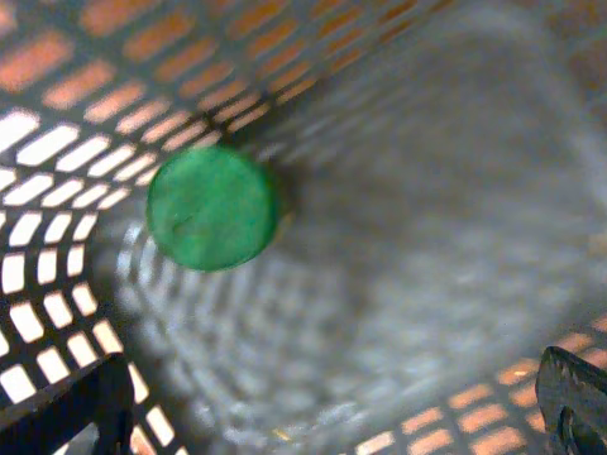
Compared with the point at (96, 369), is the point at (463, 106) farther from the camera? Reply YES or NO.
YES
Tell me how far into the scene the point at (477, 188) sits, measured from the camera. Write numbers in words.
twenty-eight centimetres
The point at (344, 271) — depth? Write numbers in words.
thirty centimetres
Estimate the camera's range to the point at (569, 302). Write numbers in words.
twenty-eight centimetres
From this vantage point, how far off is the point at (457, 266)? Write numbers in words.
twenty-nine centimetres
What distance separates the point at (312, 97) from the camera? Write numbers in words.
twenty-eight centimetres
